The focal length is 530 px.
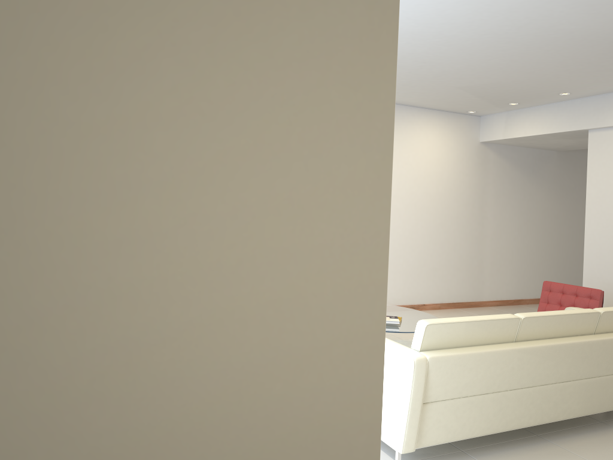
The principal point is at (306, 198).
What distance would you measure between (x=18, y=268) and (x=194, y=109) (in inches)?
14.6

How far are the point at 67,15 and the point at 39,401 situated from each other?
60cm

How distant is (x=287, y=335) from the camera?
99cm

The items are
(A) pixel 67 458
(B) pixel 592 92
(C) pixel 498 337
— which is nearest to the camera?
(A) pixel 67 458

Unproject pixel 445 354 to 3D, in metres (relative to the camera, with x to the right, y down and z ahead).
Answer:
(0.81, 0.92, 3.11)

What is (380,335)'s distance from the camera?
42.5 inches

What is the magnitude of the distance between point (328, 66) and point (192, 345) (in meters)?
0.57

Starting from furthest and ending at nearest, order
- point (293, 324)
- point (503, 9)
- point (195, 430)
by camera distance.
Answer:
point (503, 9) → point (293, 324) → point (195, 430)

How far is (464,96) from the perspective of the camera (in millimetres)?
7430

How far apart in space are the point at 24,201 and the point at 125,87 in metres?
0.24

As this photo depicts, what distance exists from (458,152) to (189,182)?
27.0ft

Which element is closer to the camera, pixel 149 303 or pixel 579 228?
pixel 149 303

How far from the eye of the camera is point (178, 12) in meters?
0.90

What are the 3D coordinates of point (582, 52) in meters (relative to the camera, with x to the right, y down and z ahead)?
(2.70, -1.43, 5.20)

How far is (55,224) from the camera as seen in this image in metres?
0.82

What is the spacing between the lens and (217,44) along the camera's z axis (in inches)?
36.5

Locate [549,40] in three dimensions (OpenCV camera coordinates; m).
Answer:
(2.24, -1.46, 4.89)

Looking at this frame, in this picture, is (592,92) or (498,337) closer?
(498,337)

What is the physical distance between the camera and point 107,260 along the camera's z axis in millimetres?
852

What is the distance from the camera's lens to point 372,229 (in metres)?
1.07

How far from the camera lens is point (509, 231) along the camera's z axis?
9165 mm

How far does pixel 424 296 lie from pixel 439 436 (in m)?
5.27

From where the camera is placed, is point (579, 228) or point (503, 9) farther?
point (579, 228)
